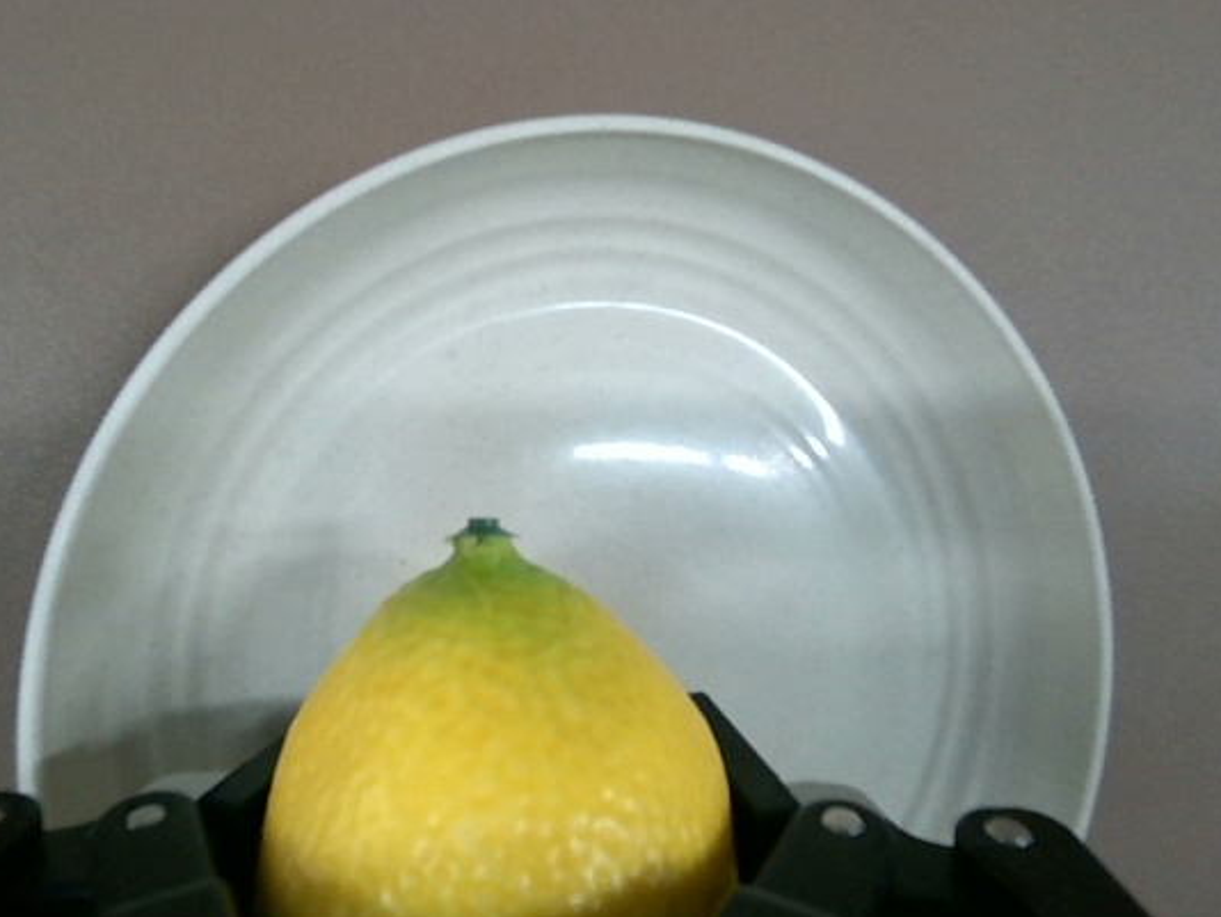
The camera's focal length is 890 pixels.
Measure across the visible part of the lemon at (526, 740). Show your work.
True size ≈ 5.4 cm
Endpoints: (284, 740), (712, 740)
Apparent size = 712 − 284 = 428 px
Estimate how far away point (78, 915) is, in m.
0.10
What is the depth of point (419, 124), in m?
0.17
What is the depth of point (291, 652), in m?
0.15
